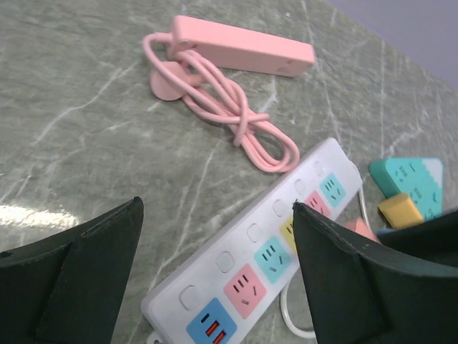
Is `depth(the white power strip) - depth(the yellow plug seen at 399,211)` negative or positive?
negative
If they were exactly equal in size, which would fill less of the frame: the white power strip or the teal triangular socket block seen at 417,177?
the teal triangular socket block
Pushing the white power strip in a straight line until it touches the yellow plug: which way does the white power strip travel in the camera's view, left or right?
right
Is the yellow plug closer to the right or left edge of the photo?
right
If I put my fingers on the left side of the white power strip, from the camera's view, are they between the white power strip and the teal triangular socket block seen at 417,177?
no
